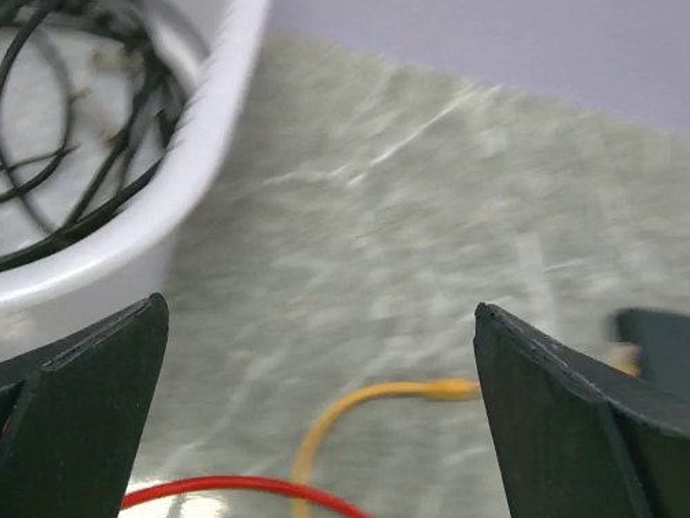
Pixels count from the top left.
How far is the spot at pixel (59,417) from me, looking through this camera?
9.4cm.
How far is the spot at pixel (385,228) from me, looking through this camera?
39.1cm.
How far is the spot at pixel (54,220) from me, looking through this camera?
32.8cm.
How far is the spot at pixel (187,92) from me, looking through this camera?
39.0cm.
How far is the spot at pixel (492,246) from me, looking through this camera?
40.7cm.
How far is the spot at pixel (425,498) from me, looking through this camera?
30.3cm.
